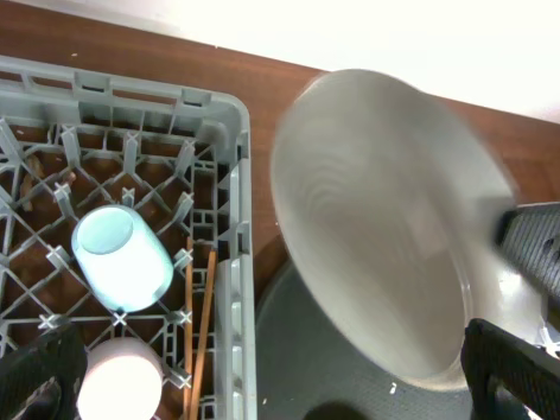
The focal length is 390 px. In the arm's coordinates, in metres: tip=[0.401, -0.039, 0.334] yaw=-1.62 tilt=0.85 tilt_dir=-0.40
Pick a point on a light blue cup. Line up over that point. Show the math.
Light blue cup: pixel (121, 254)
Where the gripper would land: (155, 338)
Gap right in the image ≈ -0.040 m
Gap up in the image ≈ 0.062 m
Image right, in the arm's axes = (cos(yaw), sin(yaw)) = (cos(-1.62), sin(-1.62)) = (-0.049, -0.999)
Image up, in the arm's axes = (-sin(yaw), cos(yaw)) = (0.999, -0.049)
Move = gap right * image right + gap up * image up = -0.040 * (-0.049, -0.999) + 0.062 * (0.999, -0.049) = (0.064, 0.037) m
Target = tip + move = (0.401, -0.039) + (0.064, 0.037) = (0.465, -0.002) m
Distance to move = sqrt(0.064^2 + 0.037^2) = 0.074 m
Lined up before the move (within 0.02 m)? 0.074 >= 0.02, so no
